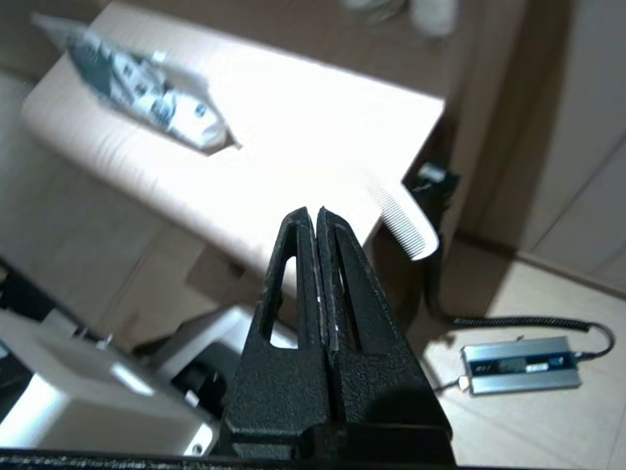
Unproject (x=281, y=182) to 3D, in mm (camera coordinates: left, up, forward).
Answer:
(30, 48, 382)

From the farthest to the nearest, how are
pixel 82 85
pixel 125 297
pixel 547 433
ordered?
pixel 125 297 > pixel 547 433 > pixel 82 85

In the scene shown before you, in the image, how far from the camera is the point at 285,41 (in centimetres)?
45.4

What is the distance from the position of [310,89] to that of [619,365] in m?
0.935

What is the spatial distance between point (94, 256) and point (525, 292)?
1.323 m

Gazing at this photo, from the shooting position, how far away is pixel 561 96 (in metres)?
0.545

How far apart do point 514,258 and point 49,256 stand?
150.9cm

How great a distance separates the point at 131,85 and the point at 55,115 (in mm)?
148

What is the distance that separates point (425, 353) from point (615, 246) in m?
0.453

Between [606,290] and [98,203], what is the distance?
1.547 metres

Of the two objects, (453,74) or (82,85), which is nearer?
(453,74)

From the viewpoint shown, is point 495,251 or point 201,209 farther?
point 495,251

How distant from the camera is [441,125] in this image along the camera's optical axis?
1.270 ft

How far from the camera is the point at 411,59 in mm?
397

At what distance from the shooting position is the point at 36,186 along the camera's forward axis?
5.232 feet

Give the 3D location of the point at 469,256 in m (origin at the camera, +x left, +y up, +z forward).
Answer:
(-0.395, -0.054, 1.103)

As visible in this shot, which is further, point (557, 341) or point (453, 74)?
point (557, 341)

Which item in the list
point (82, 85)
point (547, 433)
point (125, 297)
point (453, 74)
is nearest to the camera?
point (453, 74)

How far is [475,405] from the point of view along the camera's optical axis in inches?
38.51

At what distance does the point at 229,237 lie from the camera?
14.58 inches

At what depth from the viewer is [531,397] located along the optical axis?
3.142 ft

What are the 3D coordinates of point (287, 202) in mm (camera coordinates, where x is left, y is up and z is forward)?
(24, 29, 370)

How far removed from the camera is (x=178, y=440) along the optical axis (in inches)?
16.60
